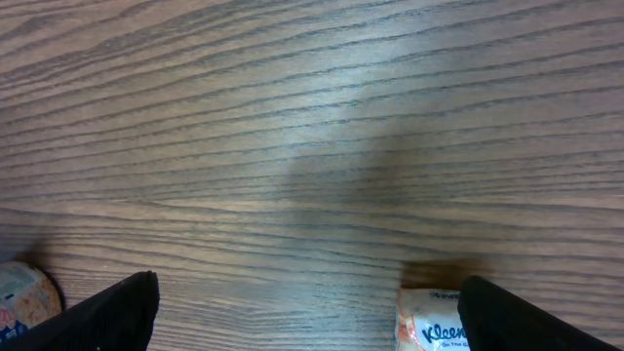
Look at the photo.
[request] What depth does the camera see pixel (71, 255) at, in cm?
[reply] 22.5
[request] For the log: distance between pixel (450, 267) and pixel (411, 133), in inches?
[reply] 3.1
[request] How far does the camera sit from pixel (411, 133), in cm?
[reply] 16.6
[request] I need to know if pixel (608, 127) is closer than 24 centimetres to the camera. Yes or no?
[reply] yes
